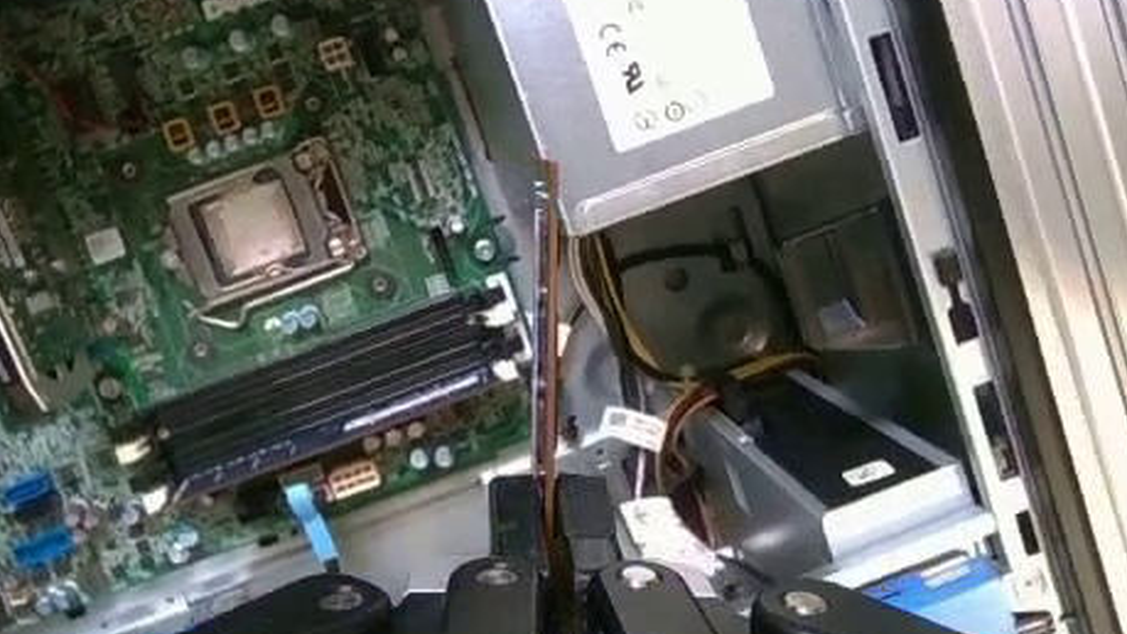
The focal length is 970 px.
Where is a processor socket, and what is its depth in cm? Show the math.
Location: (268, 227)
Opposite edges: (184, 267), (348, 201)
Size in the image = sqrt((348 - 184)^2 + (267 - 201)^2) = 177 px
Physical size: about 6.8 cm
Distance = focal length * physical size / size in the image = 970 * 6.8 / 177 = 37.3 cm
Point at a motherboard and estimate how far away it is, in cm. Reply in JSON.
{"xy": [155, 224], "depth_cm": 37.8}
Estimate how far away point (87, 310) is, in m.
0.37
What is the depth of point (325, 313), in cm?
38.5
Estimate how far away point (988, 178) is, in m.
0.23
